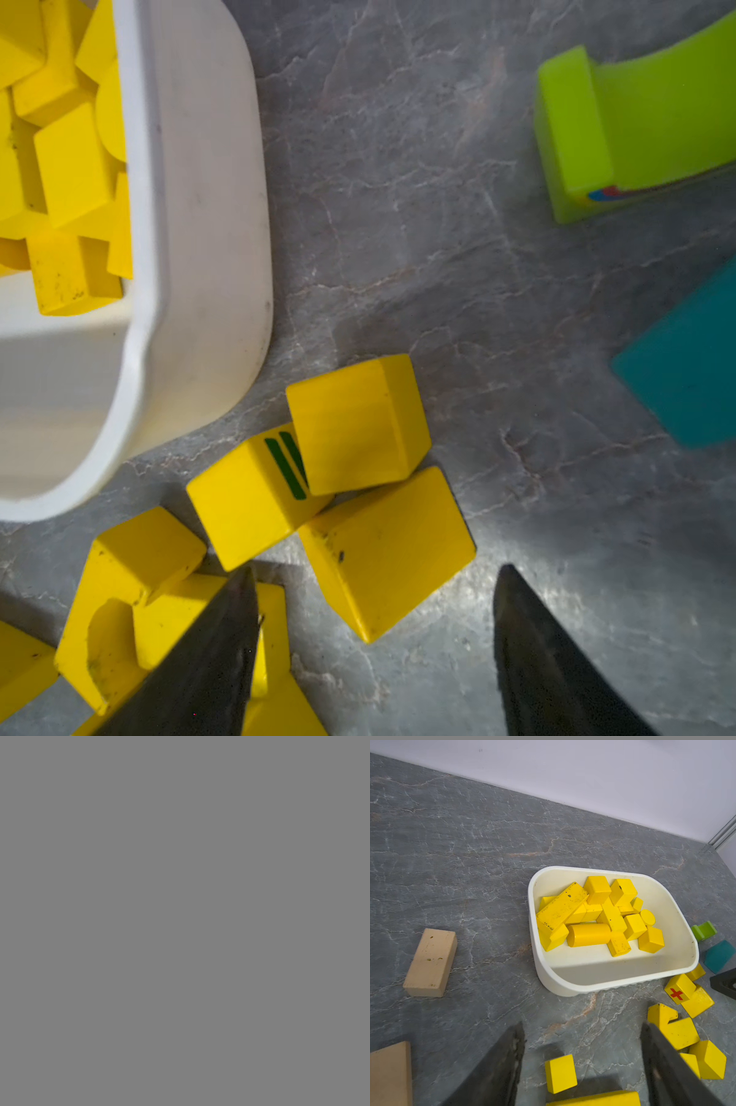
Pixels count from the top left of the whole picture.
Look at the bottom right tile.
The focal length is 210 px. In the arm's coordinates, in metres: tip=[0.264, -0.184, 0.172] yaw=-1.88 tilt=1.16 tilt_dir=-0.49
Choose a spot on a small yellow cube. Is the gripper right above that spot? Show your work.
Small yellow cube: pixel (560, 1073)
Spot straight below the gripper: (520, 1065)
Gap right in the image ≈ 0.036 m
Gap up in the image ≈ -0.007 m
Image right, in the arm's axes = (cos(yaw), sin(yaw)) = (cos(-1.88), sin(-1.88)) = (-0.304, -0.953)
Image up, in the arm's axes = (-sin(yaw), cos(yaw)) = (0.953, -0.304)
Move = gap right × image right + gap up × image up = 0.036 × (-0.304, -0.953) + (-0.007) × (0.953, -0.304) = (-0.018, -0.032) m
New position = tip + move = (0.264, -0.184) + (-0.018, -0.032) = (0.246, -0.216) m
Distance to move = √((-0.018)² + (-0.032)²) = 0.037 m
Lined up (within 0.02 m)? 0.037 ≥ 0.02, so no
